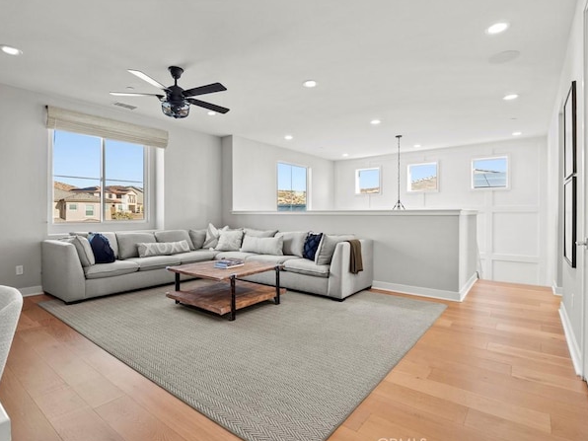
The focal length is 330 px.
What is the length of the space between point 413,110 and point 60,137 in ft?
16.8

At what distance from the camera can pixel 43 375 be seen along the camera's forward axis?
7.37 ft

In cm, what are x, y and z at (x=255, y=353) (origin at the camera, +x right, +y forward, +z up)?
(-30, 260, -103)

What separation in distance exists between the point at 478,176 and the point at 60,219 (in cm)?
790

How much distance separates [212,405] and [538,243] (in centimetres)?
715

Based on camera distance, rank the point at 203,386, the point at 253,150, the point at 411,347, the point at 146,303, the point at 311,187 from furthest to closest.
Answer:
the point at 311,187 → the point at 253,150 → the point at 146,303 → the point at 411,347 → the point at 203,386

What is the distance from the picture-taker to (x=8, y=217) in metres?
4.09

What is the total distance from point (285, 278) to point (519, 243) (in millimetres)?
5233

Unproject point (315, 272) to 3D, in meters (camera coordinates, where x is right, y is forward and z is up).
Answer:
(0.27, 4.23, -0.66)

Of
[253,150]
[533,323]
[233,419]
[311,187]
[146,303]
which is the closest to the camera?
[233,419]

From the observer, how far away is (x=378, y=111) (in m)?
5.12

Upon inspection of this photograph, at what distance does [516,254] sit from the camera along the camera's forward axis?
687 centimetres

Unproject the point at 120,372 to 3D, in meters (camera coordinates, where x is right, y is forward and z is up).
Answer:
(-1.19, 2.31, -1.04)

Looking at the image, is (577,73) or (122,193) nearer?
(577,73)

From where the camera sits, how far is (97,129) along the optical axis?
4.82 m

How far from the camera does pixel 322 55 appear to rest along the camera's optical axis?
3.29 m

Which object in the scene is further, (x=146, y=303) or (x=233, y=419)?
(x=146, y=303)

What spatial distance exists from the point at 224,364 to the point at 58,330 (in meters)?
1.79

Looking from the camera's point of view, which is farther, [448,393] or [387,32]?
[387,32]

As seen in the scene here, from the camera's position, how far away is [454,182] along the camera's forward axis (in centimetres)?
769

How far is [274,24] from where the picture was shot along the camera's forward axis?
273 cm

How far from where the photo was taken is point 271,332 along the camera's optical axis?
3.03m

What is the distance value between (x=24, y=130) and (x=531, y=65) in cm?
595
